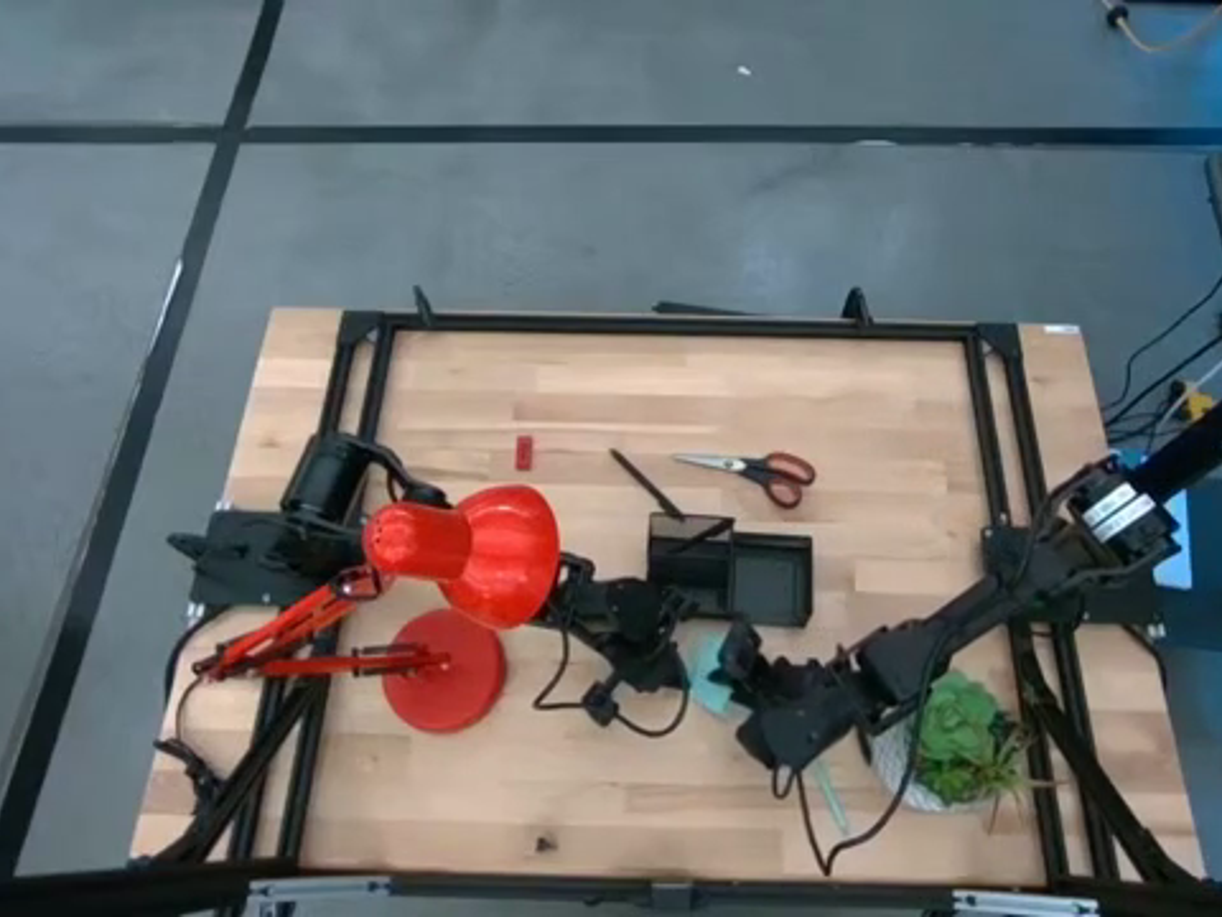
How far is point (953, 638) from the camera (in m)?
0.733
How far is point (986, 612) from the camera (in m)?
0.707
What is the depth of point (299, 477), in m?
0.696
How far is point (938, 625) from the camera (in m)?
0.742
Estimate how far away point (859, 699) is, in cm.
78.4
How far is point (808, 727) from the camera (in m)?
0.759
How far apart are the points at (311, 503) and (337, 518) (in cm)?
2.7
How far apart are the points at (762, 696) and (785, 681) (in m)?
0.030
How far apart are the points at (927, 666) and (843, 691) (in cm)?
8.6
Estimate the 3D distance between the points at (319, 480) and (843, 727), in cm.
53.3
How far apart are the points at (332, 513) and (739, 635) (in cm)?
42.7
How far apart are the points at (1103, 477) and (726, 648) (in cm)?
39.7
